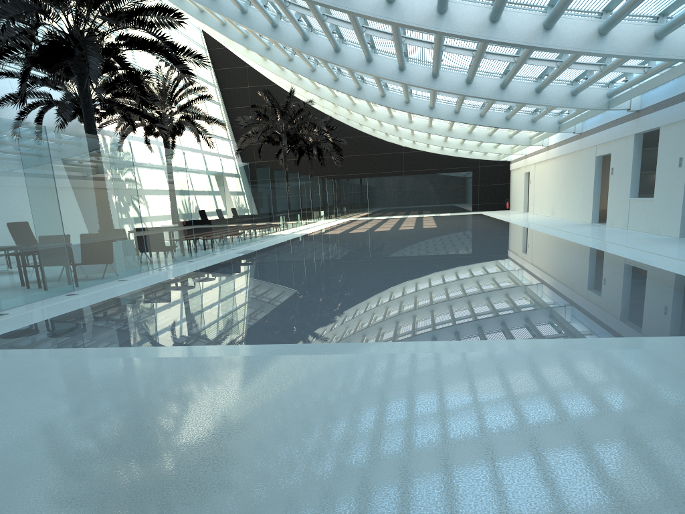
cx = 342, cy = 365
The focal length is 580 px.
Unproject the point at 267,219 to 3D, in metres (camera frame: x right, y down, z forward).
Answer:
(-2.88, -5.65, 22.50)

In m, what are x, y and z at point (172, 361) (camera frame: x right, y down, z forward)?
(-1.47, -0.04, 5.06)

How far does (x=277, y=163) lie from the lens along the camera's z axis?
137 ft

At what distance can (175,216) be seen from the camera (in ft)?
46.3

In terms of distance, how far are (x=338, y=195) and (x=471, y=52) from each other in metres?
27.5

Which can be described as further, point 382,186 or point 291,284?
point 382,186

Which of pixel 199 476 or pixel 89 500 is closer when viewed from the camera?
pixel 89 500

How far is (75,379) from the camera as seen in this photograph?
4.66m

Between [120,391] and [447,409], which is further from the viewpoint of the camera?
[120,391]

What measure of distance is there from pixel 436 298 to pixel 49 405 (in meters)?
5.04

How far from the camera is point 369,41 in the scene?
15.2m

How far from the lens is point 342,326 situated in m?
6.30

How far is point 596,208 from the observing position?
2059 cm

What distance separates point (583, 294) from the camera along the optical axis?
737cm

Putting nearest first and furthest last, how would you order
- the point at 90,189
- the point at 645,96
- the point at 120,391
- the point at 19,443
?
1. the point at 19,443
2. the point at 120,391
3. the point at 90,189
4. the point at 645,96

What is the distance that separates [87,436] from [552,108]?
19211 millimetres

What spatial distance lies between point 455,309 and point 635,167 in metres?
13.0

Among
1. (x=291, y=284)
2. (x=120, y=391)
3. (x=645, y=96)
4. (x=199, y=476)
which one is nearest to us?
(x=199, y=476)

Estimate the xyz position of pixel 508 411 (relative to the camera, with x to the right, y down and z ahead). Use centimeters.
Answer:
(99, 28, 347)

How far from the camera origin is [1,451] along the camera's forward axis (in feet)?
10.8

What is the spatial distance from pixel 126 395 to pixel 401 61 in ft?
46.5

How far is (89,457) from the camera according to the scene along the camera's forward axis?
3147 millimetres

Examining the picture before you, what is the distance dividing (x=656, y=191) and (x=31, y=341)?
1489 centimetres
